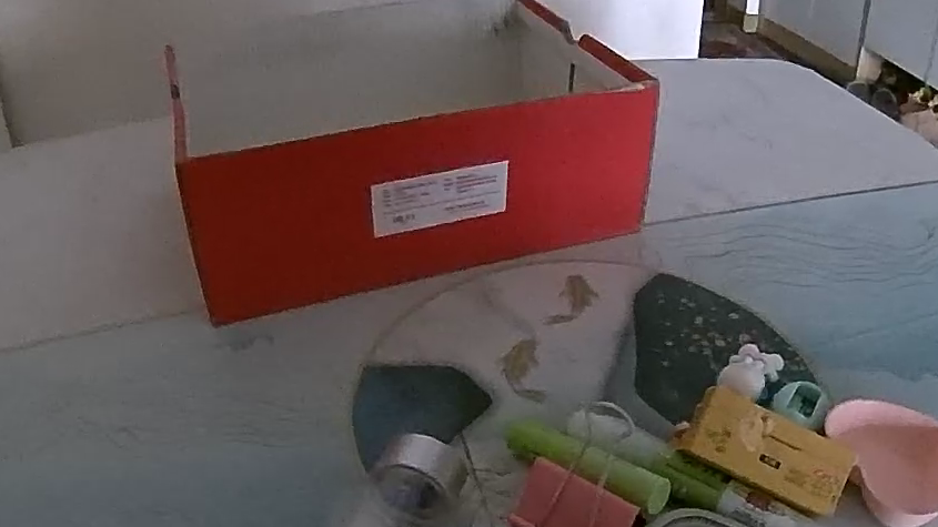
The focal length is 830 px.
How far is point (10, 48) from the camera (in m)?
1.093
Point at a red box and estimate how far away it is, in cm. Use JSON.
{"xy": [516, 132], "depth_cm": 43.7}
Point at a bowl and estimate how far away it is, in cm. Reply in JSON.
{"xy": [910, 463], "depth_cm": 35.1}
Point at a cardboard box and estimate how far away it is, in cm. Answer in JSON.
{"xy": [757, 448], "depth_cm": 32.8}
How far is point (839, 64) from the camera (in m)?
2.639
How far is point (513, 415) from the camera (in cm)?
39.7
